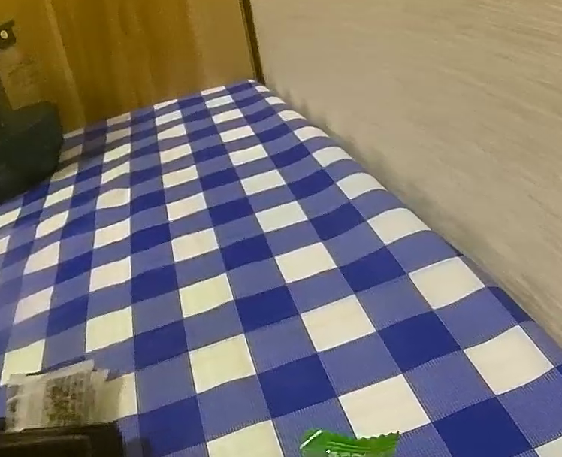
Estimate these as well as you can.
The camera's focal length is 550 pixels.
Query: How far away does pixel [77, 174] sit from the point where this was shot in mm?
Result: 507
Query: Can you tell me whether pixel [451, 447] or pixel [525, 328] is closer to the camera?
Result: pixel [451, 447]
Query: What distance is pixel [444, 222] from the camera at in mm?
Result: 297
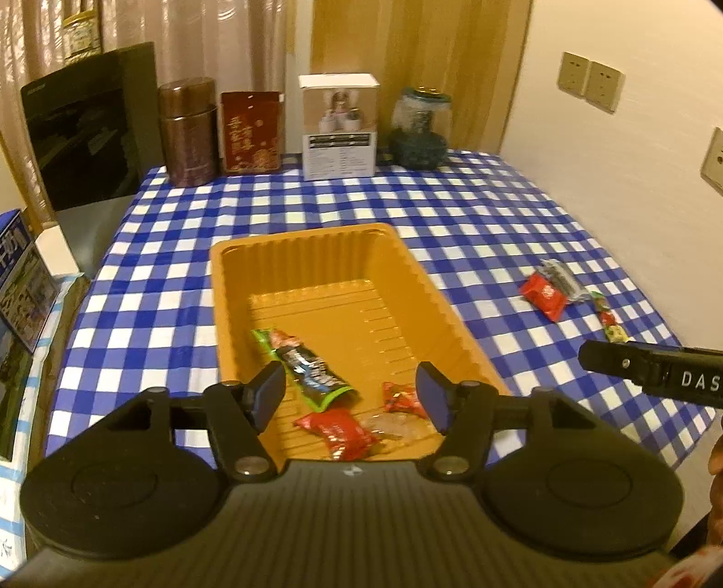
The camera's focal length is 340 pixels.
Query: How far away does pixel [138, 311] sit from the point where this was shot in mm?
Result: 340
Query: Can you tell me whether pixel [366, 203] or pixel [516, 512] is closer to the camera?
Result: pixel [516, 512]
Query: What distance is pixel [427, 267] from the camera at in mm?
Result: 449
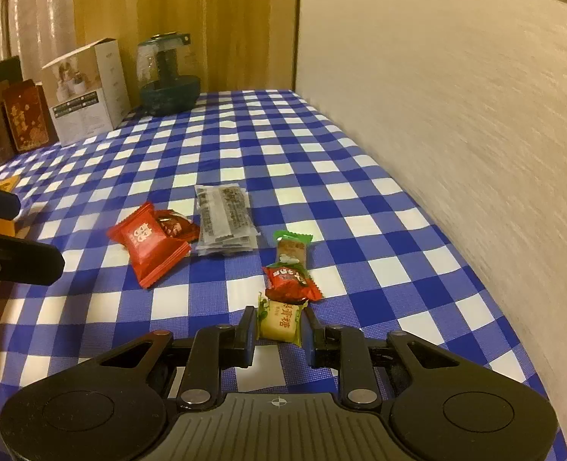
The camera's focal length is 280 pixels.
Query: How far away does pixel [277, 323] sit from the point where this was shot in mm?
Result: 151
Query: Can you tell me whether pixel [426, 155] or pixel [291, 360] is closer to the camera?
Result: pixel [291, 360]
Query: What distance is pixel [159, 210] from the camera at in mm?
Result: 247
